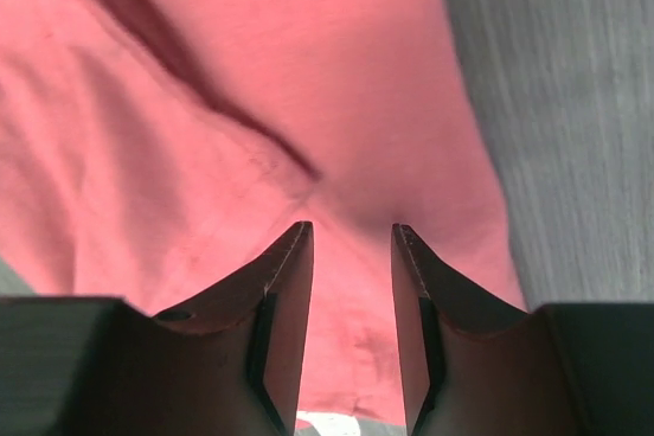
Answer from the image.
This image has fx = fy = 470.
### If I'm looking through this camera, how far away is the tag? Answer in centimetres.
24.5 cm

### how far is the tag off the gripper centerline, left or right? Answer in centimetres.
Left 0.8 cm

